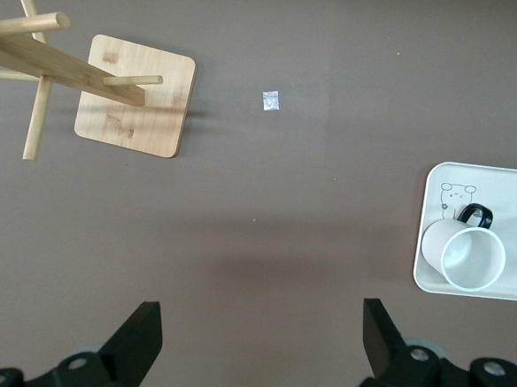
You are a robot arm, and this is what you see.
From the tips of the fingers, how far forward along the approach axis is the small pale scrap? No need to be exact. Say it as you would aloud.
Answer:
three hundred ninety-eight millimetres
How far is the small pale scrap displaced vertically from the end effector's aim, in the end effector frame? No need to be exact. Say it as you would aloud.
Answer:
up one hundred sixty millimetres
